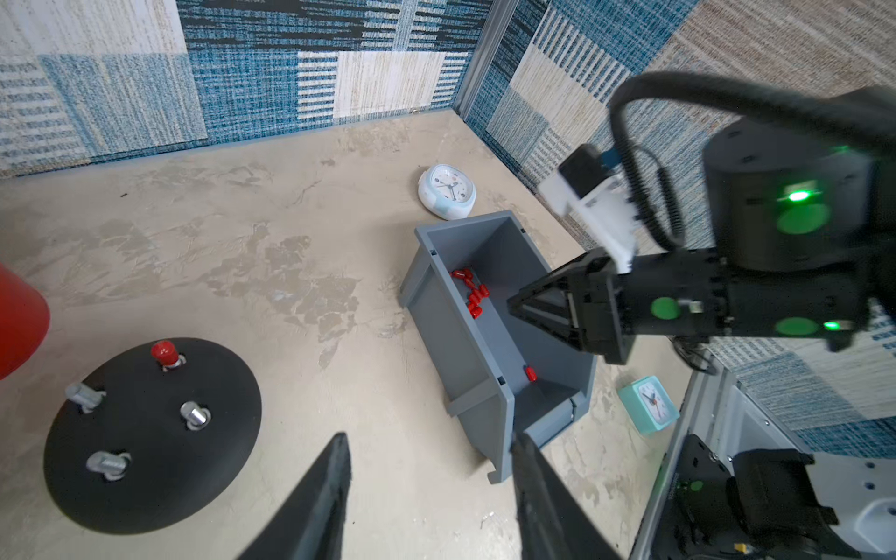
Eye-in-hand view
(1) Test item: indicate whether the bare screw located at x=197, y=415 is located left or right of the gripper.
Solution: Left.
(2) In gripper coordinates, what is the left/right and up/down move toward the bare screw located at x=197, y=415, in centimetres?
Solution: Left by 14.3 centimetres, then down by 7.1 centimetres.
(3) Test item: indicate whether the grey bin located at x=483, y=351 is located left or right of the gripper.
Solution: Right.
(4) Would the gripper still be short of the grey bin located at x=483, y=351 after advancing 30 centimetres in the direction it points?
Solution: No.
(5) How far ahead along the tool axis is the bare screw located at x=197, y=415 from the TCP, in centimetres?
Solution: 7.1 centimetres.
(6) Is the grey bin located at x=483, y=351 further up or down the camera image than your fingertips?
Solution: Up.
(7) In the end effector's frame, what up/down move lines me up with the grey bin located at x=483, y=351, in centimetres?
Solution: Down by 10.4 centimetres.
